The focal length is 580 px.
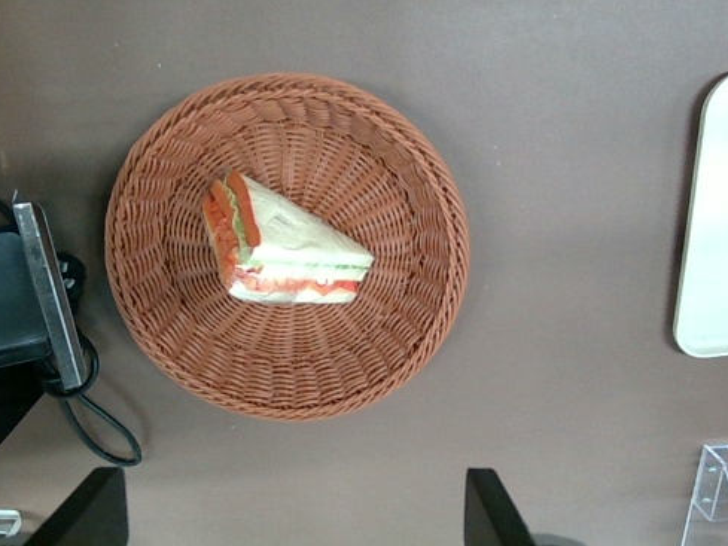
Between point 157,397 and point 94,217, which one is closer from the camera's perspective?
point 94,217

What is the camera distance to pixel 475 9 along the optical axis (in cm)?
46.9

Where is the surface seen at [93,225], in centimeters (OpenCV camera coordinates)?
(-24.0, -4.2, 50.3)

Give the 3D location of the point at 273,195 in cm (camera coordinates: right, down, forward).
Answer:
(-7.1, -6.0, 45.0)

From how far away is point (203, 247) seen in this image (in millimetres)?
498

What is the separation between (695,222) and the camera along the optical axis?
53.5cm

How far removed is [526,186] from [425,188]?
0.109 meters

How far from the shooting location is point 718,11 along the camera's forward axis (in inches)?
18.97

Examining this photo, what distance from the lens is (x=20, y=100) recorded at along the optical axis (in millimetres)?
465

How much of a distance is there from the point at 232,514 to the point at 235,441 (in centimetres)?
9.5

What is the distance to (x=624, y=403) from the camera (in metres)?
0.600

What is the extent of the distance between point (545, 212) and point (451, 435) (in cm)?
24.6

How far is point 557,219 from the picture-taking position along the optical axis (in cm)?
53.0

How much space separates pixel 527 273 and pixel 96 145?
399mm

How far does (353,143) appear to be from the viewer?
483mm

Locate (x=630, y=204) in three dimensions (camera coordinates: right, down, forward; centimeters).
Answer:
(24.0, -6.2, 53.1)

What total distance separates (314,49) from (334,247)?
16.2 cm

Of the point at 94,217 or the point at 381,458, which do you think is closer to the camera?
the point at 94,217

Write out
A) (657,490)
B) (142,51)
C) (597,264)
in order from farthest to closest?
1. (657,490)
2. (597,264)
3. (142,51)

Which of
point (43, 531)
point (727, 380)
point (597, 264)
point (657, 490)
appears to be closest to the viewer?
point (43, 531)

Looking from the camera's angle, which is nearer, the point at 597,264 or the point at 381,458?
the point at 597,264

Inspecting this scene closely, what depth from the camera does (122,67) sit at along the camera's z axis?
463 millimetres

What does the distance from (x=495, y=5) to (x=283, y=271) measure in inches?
10.72
